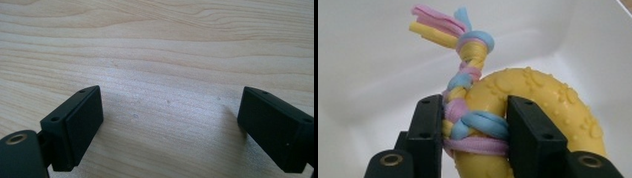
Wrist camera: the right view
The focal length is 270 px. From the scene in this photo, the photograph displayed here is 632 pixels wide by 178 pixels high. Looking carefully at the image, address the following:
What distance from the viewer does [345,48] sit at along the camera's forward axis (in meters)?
0.199

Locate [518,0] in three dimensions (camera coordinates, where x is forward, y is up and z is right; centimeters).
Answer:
(26.5, 8.4, 4.0)

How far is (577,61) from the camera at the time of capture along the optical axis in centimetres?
28.5

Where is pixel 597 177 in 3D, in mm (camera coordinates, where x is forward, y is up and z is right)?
(66, -21, 29)

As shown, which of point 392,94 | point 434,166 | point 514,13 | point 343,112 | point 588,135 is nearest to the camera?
point 434,166

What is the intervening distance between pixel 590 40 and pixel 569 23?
27 millimetres

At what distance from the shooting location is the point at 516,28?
0.961 feet

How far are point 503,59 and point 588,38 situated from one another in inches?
3.21

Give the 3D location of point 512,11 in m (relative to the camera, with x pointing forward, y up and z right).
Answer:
(0.274, 0.076, 0.036)

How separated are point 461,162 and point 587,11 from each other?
218 mm

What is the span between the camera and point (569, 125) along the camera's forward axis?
10.3cm

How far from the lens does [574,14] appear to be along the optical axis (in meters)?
0.269

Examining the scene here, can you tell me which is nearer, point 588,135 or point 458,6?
point 588,135

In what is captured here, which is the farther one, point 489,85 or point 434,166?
point 489,85

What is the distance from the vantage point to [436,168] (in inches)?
2.99

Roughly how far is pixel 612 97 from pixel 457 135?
0.704ft

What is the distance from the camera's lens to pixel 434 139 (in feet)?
0.245

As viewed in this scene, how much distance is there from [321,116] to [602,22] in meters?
0.249

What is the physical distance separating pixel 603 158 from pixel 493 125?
0.110ft

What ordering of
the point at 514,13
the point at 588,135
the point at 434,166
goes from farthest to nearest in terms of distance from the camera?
the point at 514,13 > the point at 588,135 > the point at 434,166

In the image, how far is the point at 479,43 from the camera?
0.443 feet

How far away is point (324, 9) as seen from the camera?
0.545ft
